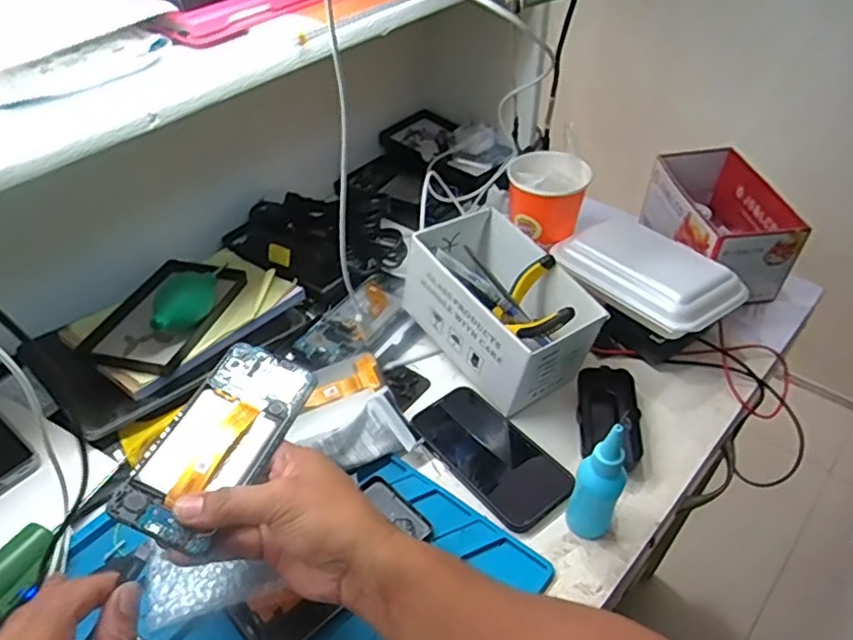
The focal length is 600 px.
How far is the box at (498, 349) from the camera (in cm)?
58.9
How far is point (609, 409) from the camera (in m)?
0.536
